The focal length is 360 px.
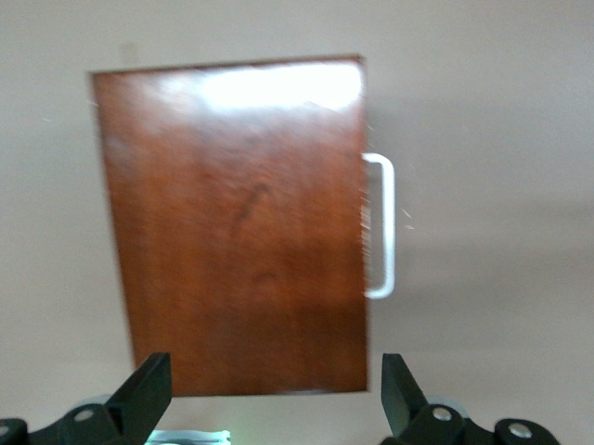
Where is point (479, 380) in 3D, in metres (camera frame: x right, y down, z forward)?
(0.308, 0.264, 0.611)

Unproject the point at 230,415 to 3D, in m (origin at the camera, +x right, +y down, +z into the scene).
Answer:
(-0.124, 0.340, 0.642)

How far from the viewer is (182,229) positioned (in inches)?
14.12

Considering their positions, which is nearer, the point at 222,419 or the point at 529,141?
the point at 529,141

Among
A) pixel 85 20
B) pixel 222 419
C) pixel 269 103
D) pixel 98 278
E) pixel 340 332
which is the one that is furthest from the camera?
pixel 222 419

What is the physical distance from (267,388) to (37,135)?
0.515 m

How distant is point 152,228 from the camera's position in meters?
0.359

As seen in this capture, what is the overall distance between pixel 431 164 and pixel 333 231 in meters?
0.269

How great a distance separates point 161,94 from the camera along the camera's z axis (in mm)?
335

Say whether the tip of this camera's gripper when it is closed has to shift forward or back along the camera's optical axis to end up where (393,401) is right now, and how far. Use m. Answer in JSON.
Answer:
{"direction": "back", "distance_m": 0.036}

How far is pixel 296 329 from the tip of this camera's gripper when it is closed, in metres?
0.217

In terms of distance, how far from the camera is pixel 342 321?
1.224ft

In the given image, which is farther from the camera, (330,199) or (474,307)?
(474,307)

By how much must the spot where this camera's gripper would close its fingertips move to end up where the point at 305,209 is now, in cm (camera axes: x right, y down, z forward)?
(1.6, -7.9, 18.7)

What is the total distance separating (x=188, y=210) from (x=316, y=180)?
13.0 centimetres

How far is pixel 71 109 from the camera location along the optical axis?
544mm

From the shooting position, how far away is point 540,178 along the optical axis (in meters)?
0.541

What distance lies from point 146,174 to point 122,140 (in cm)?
3.9

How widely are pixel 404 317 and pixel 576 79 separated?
0.434 m

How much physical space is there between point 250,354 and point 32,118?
49.8 centimetres

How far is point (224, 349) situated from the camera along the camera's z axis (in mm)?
383

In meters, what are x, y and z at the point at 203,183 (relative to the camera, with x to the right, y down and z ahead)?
(-0.093, -0.042, 0.349)

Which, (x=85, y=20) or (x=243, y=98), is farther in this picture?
(x=85, y=20)

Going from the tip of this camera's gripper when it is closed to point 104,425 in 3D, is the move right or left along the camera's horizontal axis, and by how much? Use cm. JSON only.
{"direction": "left", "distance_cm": 4.6}

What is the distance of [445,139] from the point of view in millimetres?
535

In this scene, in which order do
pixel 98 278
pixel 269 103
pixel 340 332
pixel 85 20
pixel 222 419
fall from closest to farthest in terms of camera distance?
pixel 269 103 → pixel 340 332 → pixel 85 20 → pixel 98 278 → pixel 222 419

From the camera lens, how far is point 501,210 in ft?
1.815
